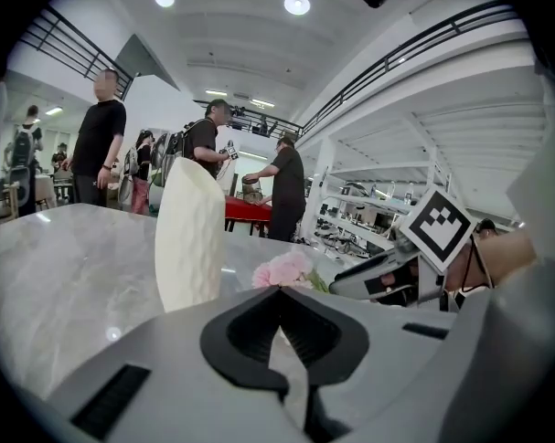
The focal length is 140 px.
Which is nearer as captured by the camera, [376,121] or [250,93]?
[376,121]

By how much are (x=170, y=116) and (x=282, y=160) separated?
3377 millimetres

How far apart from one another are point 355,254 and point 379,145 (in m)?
2.579

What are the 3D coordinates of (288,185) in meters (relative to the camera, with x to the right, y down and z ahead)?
(0.095, -0.312, 1.179)

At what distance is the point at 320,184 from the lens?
2.618 metres

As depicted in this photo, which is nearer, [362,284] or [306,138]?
[362,284]

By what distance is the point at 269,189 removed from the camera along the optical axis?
19.201 feet

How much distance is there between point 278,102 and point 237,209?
7540 millimetres

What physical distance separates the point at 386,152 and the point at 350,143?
92.4 centimetres

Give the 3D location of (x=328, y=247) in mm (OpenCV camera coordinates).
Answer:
(793, 413, 2046)

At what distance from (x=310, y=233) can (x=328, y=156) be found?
1628 mm

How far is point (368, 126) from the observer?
1763 mm

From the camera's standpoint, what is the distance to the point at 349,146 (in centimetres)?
306.6

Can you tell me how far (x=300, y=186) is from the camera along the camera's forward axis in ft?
3.996

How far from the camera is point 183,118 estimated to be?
7.921 feet

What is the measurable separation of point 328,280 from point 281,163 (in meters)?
1.084

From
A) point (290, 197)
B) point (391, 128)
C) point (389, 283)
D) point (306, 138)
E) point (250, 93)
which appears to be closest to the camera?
point (389, 283)

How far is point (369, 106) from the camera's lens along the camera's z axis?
136.1 centimetres

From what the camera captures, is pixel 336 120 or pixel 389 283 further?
pixel 336 120

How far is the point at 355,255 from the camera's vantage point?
1794mm

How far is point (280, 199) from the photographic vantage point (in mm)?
1181

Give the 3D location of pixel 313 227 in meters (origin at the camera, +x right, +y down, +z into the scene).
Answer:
(0.746, 0.135, 2.832)

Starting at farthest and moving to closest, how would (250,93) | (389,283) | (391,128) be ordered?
(250,93) → (391,128) → (389,283)
